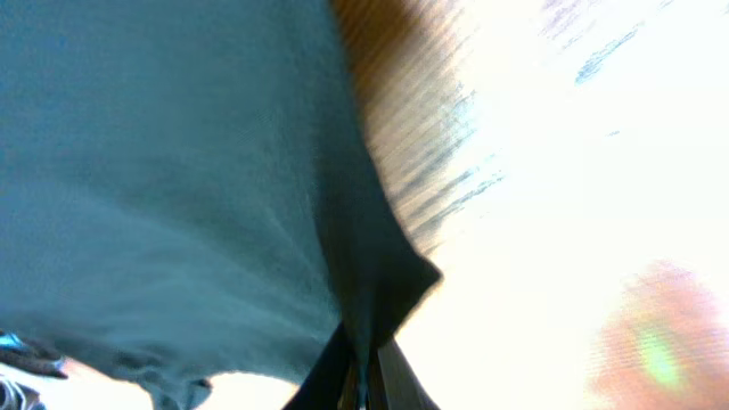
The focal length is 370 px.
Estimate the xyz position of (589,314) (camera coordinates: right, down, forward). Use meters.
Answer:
(0.095, 0.047, 0.153)

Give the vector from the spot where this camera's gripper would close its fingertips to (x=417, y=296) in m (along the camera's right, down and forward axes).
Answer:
(0.027, 0.010, 0.081)

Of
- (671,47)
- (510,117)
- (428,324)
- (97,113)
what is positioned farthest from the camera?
(428,324)

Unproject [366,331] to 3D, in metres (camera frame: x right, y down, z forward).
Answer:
(0.001, 0.031, 0.089)

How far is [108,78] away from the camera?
13.4cm

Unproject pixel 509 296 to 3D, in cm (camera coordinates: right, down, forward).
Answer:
(6.4, 4.0, 15.9)

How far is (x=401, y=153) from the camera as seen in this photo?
124 mm

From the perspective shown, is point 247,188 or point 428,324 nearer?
point 247,188

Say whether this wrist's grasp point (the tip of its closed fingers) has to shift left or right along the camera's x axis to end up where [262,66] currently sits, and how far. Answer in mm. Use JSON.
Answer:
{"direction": "left", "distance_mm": 30}

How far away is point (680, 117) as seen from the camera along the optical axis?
92mm

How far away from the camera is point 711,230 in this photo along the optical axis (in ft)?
0.363

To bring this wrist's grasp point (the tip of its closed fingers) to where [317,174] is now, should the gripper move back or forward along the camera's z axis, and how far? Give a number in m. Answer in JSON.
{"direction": "forward", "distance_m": 0.044}

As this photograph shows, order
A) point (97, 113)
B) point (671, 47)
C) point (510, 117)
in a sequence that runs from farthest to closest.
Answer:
point (97, 113) → point (510, 117) → point (671, 47)

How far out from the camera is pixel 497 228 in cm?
13.4

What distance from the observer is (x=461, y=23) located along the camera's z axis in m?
0.091

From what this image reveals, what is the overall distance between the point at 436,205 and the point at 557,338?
9.6cm

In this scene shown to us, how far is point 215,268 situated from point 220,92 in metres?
0.118

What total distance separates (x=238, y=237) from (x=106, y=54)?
0.092m

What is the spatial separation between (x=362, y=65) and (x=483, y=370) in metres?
0.186

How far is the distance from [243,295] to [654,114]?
0.689 feet

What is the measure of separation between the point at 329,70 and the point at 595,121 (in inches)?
2.94

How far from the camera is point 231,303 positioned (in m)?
0.235

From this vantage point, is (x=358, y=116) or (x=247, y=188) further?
(x=247, y=188)

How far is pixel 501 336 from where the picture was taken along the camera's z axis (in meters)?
0.182

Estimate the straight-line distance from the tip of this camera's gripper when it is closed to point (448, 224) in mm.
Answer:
63

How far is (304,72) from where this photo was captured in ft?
0.362
